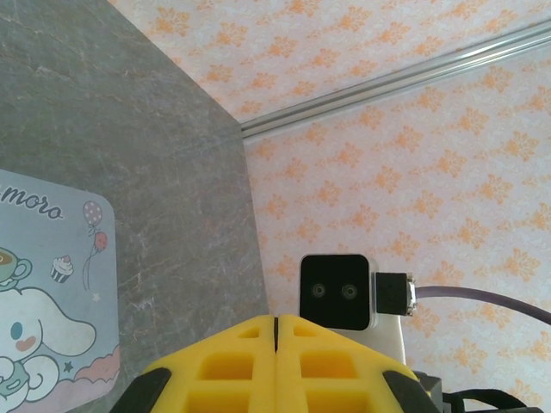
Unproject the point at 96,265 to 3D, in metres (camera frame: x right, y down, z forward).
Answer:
(-0.114, 0.038, 0.220)

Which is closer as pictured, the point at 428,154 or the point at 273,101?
the point at 428,154

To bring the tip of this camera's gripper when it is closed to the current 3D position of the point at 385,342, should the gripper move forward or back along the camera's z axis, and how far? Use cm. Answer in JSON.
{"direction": "forward", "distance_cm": 7.8}

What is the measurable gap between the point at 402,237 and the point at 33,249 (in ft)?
2.064

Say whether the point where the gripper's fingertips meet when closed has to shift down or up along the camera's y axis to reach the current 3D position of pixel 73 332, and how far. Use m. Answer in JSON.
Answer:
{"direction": "down", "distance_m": 0.038}

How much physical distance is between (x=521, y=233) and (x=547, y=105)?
245 millimetres

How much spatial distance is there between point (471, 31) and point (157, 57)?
0.562m

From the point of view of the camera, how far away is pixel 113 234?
0.785 feet

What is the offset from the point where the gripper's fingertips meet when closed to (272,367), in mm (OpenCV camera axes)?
(-1, -4, -29)

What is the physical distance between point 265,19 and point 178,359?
550 millimetres

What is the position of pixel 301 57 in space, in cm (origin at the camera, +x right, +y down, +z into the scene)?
(5.6, -27.5, 61.8)

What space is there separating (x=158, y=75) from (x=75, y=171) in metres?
0.238

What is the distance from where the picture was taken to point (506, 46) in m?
0.646

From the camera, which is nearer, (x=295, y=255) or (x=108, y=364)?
(x=108, y=364)

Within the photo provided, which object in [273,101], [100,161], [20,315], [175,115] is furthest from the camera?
[273,101]

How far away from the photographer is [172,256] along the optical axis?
42.2cm

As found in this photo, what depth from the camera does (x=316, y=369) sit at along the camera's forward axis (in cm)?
7.2

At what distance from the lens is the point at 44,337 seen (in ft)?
0.585

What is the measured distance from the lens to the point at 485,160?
64.4 cm

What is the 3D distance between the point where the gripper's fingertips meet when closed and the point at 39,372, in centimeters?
15.2

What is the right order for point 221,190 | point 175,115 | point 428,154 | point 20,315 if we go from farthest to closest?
point 428,154 > point 221,190 > point 175,115 > point 20,315

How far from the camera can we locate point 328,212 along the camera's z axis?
734mm

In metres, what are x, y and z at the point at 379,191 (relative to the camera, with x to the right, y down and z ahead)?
(0.225, -0.033, 0.705)

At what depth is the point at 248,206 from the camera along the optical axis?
27.72 inches

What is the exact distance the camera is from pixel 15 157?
0.263 meters

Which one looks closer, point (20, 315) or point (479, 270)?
point (20, 315)

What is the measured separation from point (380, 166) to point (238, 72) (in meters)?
0.346
